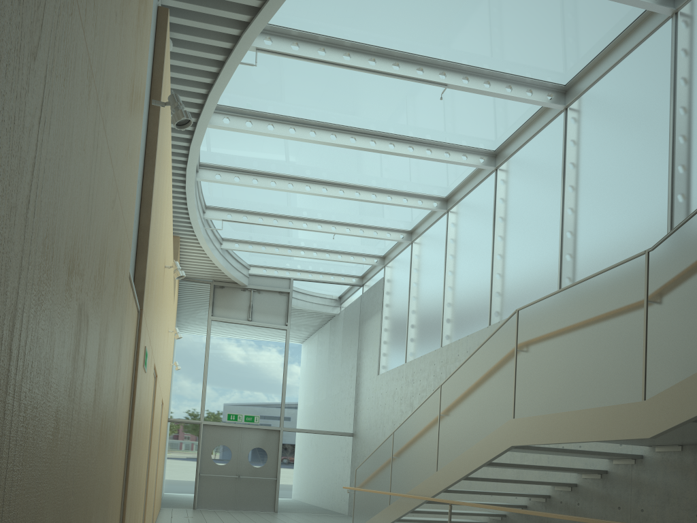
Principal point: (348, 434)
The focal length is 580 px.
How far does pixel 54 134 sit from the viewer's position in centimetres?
115

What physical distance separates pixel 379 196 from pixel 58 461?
997 centimetres

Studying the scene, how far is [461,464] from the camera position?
6058 millimetres

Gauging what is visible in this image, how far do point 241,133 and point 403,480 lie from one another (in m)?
5.59

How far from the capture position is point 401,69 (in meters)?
6.81

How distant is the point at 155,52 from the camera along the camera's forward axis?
3850 millimetres

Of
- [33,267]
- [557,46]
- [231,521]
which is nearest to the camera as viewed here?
[33,267]

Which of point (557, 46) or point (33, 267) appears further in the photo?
point (557, 46)

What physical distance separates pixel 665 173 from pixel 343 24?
3739mm

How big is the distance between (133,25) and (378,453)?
22.4ft

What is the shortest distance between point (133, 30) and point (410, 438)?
18.9 feet

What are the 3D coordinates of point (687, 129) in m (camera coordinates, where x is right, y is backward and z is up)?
(3.26, -5.55, 2.93)

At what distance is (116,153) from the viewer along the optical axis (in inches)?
78.8

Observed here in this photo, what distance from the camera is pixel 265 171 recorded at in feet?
31.7

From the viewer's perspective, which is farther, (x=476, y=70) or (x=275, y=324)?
(x=275, y=324)

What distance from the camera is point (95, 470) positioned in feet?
6.97

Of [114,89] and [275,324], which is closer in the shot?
[114,89]

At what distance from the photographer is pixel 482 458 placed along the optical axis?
18.5 ft

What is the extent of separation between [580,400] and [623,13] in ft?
15.4

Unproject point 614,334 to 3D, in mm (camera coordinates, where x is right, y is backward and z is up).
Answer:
(1866, -4059, 706)

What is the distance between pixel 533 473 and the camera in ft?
24.4

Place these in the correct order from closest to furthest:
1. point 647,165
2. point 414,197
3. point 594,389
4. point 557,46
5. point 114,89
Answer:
1. point 114,89
2. point 594,389
3. point 647,165
4. point 557,46
5. point 414,197

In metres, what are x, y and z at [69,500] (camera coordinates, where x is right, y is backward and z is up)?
(-0.79, -1.65, -0.19)
